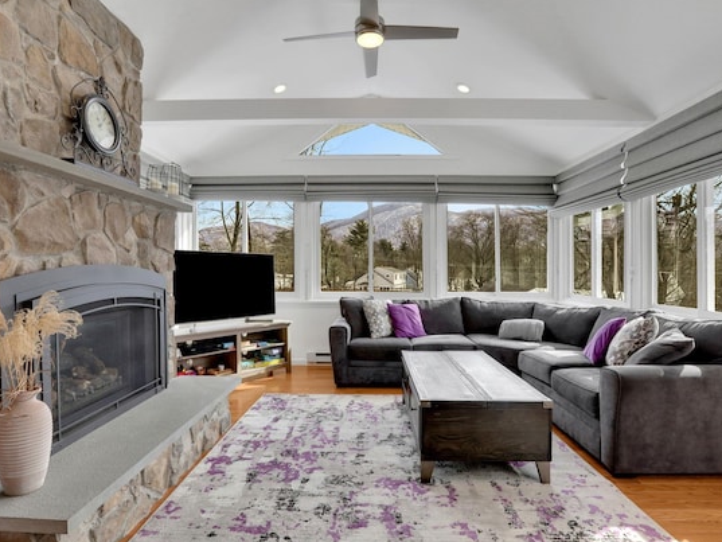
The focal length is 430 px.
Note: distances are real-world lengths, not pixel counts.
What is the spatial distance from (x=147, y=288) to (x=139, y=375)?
51 cm

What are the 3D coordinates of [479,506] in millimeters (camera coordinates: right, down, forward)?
(573, 1139, 2059)

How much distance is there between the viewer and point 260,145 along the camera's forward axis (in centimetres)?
525

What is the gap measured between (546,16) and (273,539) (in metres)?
3.47

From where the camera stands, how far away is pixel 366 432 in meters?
3.01

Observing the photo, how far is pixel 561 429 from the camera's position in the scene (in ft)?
9.88

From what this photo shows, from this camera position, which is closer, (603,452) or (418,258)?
(603,452)

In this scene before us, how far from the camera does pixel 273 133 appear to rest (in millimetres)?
5153

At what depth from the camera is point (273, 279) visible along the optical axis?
487 centimetres

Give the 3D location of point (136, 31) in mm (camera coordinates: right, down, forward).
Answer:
(-1462, -1560, 2895)

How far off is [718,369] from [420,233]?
351 centimetres

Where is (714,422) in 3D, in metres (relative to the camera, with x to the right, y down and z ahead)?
(1.95, 0.84, 2.31)

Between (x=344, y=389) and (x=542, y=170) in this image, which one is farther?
(x=542, y=170)

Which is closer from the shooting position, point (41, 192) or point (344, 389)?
point (41, 192)

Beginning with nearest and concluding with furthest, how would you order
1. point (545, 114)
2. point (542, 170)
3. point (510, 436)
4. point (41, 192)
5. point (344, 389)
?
point (41, 192) → point (510, 436) → point (545, 114) → point (344, 389) → point (542, 170)

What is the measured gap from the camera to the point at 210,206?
18.0 ft

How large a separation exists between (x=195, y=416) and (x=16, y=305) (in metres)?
0.99

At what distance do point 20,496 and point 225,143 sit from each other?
165 inches

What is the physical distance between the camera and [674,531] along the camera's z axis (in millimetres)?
1858

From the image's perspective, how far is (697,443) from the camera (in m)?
2.32

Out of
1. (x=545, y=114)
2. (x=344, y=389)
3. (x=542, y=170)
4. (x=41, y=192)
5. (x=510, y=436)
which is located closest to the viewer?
(x=41, y=192)

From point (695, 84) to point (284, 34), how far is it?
300 cm

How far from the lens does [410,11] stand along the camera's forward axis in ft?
10.6
